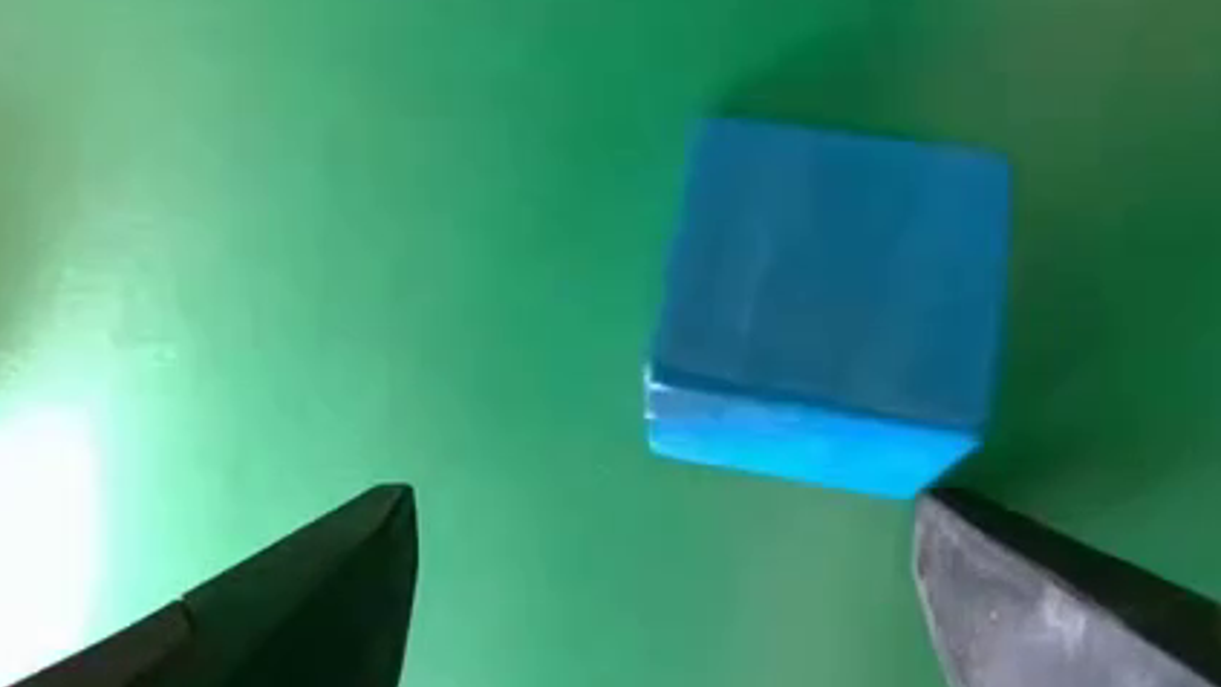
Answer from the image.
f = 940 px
Range to the blue cube?
2.9 in
Any idea how wide the blue cube is?
1.1 in
